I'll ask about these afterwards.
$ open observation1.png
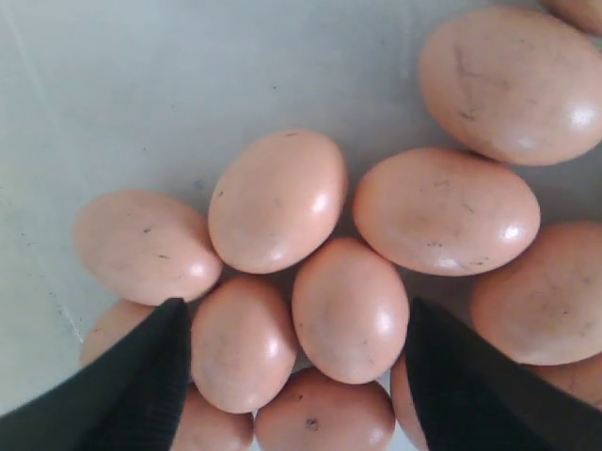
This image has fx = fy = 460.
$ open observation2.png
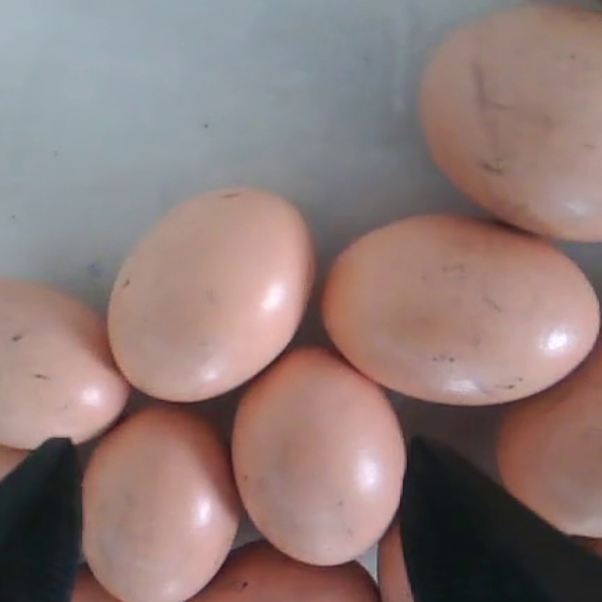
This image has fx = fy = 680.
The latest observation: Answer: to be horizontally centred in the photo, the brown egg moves left.
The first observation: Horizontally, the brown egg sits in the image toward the right.
